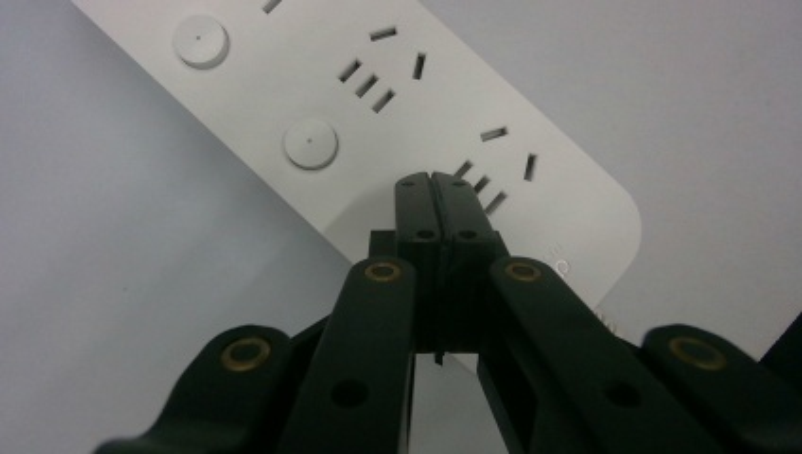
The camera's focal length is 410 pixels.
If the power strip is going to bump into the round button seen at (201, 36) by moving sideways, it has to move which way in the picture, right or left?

left

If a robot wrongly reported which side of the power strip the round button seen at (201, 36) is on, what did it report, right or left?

right

